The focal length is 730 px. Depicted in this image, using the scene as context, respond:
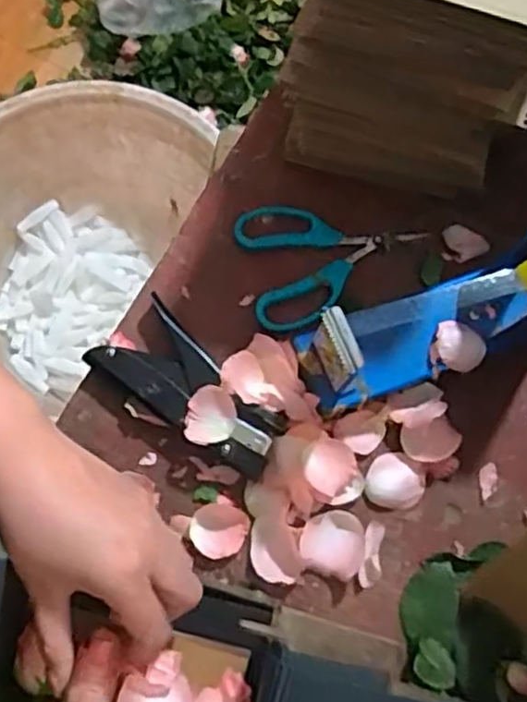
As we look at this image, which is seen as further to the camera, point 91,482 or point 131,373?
point 131,373

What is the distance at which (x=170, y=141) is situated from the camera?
47.83 inches

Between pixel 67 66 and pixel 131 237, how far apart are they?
1.730 feet

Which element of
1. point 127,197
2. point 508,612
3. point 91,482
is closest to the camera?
point 91,482

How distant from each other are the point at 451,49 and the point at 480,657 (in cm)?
39.3

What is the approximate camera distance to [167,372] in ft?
1.779

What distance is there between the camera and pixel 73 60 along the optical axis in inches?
62.86

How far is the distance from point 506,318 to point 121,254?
37.58 inches

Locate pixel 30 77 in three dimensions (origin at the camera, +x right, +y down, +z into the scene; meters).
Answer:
(-0.545, -0.641, 1.614)

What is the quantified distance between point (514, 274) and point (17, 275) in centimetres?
111.8

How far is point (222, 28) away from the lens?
1539 millimetres

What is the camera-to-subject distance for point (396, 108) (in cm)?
51.3

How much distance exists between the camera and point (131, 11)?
149.8cm

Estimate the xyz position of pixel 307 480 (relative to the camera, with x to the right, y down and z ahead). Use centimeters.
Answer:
(3.0, 9.0, 53.2)

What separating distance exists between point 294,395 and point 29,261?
3.232 feet

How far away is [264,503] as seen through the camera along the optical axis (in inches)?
20.94

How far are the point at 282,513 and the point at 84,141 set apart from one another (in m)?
0.930

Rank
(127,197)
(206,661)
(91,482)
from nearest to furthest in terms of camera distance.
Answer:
(91,482) → (206,661) → (127,197)

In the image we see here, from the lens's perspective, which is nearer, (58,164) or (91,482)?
(91,482)

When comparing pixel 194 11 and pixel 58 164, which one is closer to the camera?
pixel 58 164

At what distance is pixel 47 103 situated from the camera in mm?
1163

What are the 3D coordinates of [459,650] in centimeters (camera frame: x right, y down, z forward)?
(12.8, 19.6, 51.7)

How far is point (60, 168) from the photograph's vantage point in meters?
1.279
